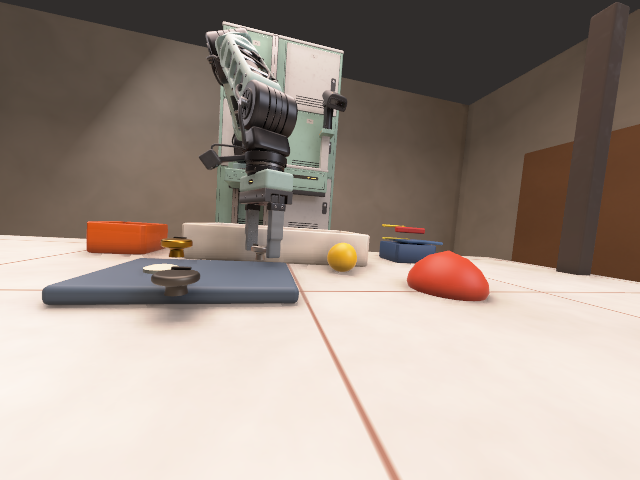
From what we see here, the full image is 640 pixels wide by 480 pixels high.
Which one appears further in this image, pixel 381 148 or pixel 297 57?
pixel 381 148

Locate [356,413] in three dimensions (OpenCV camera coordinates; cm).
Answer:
(1.7, 8.0, 10.8)

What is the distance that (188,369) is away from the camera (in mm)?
131

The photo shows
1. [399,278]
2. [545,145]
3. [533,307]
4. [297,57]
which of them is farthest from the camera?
[545,145]

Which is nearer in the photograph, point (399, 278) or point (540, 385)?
point (540, 385)

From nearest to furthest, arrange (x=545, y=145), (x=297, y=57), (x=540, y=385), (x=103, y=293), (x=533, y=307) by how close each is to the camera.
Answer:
(x=540, y=385), (x=103, y=293), (x=533, y=307), (x=297, y=57), (x=545, y=145)

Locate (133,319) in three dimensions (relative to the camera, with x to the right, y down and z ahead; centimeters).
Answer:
(-14.8, 6.3, 18.7)

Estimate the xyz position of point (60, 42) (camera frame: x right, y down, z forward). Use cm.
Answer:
(-218.0, -165.9, 197.9)

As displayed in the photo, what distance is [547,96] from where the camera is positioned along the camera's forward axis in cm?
207.3

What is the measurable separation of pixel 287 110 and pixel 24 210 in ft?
9.751

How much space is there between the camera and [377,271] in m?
0.470

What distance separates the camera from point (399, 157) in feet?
9.005

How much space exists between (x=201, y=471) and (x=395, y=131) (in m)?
3.081

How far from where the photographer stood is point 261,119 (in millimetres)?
357

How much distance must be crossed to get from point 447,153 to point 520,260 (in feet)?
5.170

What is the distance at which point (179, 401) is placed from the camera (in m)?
0.108

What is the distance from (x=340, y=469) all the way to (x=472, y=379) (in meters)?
0.101

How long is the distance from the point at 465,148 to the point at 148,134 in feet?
11.365

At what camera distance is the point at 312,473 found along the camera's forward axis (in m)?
0.081

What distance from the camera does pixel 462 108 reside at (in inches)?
113.29

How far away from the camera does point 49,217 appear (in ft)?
6.750

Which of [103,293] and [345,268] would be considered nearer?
[103,293]

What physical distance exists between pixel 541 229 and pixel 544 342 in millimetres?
2142
